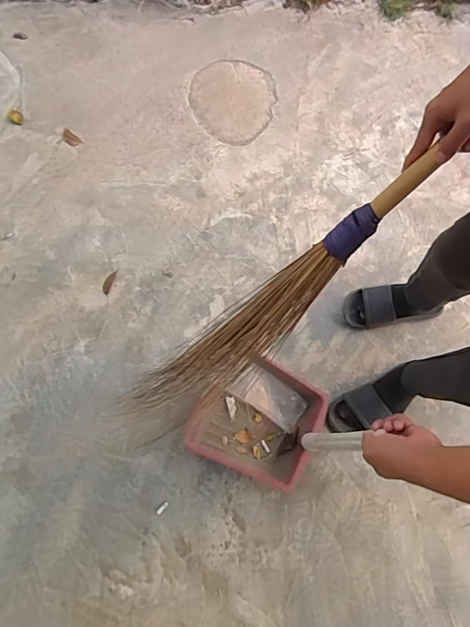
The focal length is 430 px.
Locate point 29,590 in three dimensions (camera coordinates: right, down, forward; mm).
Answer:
(-441, 589, 1007)

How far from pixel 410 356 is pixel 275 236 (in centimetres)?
48.5

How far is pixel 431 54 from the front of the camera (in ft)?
4.591

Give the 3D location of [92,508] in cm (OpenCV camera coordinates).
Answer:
(-32.4, 43.9, 104.5)

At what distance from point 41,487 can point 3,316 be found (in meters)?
0.441

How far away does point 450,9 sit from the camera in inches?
56.37

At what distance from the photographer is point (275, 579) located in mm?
1015

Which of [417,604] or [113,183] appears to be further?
[113,183]

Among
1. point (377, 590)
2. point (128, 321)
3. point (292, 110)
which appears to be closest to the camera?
point (377, 590)

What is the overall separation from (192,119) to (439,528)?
51.52 inches

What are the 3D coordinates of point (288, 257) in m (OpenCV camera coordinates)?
(0.150, -0.161, 1.204)

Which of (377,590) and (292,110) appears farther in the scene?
(292,110)

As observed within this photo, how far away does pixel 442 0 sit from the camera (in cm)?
142.8

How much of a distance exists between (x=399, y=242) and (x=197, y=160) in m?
0.651

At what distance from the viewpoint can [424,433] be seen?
0.556 metres

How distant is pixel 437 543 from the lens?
1.029 m

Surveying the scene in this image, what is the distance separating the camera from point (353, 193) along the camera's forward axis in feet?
4.153

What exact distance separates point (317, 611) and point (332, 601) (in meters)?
0.038

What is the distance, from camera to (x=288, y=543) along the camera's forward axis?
1.034 metres

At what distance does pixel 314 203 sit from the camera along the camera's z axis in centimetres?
125.7

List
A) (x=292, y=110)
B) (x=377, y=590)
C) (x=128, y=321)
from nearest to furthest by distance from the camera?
(x=377, y=590)
(x=128, y=321)
(x=292, y=110)

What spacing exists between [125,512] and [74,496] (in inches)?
4.90

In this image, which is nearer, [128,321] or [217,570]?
[217,570]
